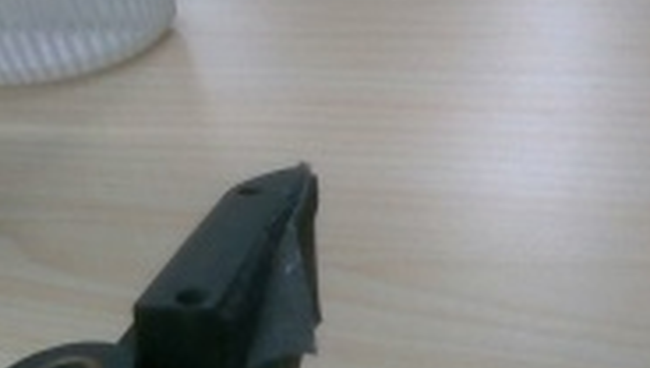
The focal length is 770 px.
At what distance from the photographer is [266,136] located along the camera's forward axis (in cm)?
30.6

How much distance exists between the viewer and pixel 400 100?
1.022 feet

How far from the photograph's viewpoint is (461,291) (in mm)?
216

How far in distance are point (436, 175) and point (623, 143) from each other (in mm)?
68

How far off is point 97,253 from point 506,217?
5.22 inches

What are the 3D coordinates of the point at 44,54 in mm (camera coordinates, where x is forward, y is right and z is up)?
(368, -123, 58)

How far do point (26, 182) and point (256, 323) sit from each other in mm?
252

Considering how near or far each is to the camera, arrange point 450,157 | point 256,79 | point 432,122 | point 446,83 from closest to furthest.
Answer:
point 450,157 < point 432,122 < point 446,83 < point 256,79

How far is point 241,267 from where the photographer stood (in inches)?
3.06

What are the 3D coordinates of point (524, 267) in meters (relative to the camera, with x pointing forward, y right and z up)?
(0.220, 0.059, -0.024)

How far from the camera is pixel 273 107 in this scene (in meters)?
0.325

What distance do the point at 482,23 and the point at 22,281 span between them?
224 mm

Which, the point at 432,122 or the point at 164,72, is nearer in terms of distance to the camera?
the point at 432,122

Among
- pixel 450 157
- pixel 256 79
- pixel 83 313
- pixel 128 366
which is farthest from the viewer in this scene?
pixel 256 79

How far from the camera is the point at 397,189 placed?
26.2 cm

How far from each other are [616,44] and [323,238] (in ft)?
0.549

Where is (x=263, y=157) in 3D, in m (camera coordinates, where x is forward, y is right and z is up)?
(0.294, -0.021, 0.010)

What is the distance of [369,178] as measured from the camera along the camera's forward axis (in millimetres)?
270

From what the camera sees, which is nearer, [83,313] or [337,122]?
[83,313]

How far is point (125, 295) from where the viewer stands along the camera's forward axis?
243mm

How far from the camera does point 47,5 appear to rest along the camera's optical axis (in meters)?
0.357

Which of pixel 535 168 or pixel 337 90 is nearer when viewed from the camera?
pixel 535 168

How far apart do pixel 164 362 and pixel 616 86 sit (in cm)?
26.1
